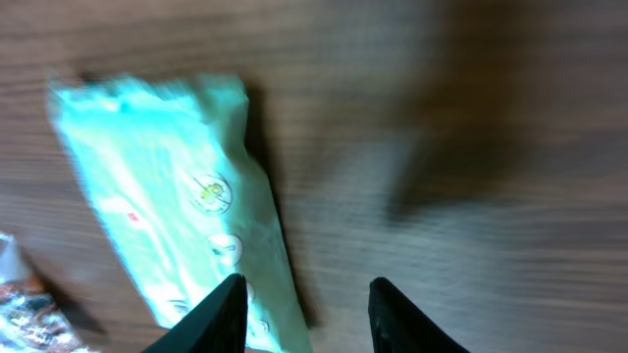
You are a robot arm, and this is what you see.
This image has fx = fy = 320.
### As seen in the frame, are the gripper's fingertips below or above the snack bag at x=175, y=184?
below

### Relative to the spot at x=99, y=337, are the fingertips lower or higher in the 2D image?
higher

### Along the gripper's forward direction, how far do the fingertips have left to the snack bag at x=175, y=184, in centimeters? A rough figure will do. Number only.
1

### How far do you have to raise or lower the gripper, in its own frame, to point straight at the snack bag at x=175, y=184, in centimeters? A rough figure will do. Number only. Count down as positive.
-3

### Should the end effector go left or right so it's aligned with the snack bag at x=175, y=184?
left

